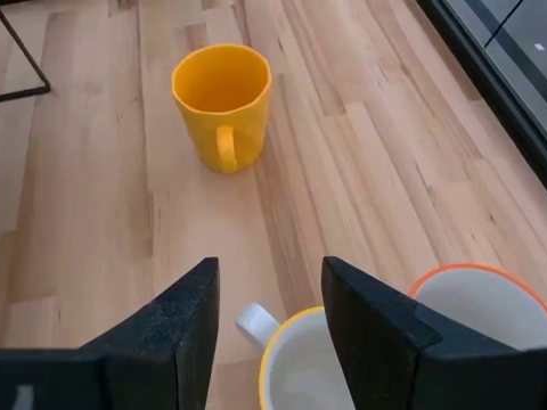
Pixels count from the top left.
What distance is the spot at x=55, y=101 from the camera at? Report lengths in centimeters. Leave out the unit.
44.4

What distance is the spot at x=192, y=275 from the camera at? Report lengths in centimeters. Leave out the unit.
8.9

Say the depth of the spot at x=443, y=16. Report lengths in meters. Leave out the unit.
0.495

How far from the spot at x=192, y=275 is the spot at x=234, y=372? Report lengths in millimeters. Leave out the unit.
243

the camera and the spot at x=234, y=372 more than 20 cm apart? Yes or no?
Yes.

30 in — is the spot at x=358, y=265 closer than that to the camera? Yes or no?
Yes.

